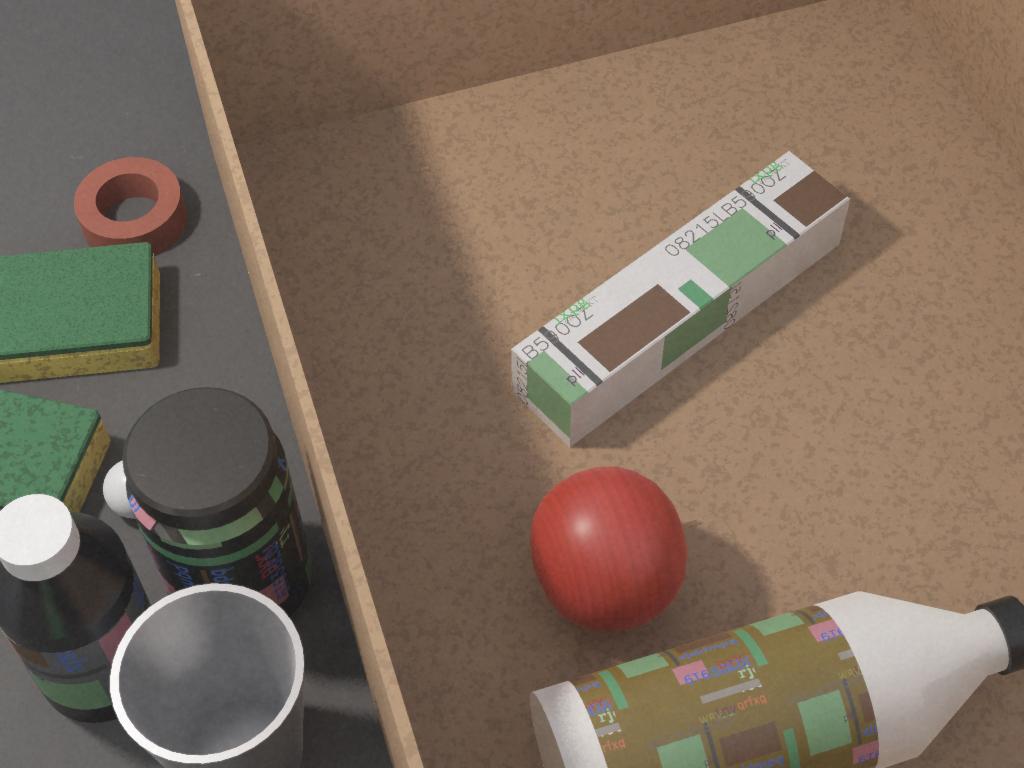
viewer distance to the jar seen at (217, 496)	24 inches.
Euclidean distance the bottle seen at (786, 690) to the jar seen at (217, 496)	9 inches.
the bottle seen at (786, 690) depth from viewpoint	24 inches.
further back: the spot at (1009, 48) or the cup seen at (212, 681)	The spot at (1009, 48).
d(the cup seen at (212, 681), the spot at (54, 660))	3 inches.
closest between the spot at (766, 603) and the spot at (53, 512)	The spot at (53, 512).
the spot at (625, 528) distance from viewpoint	26 inches.
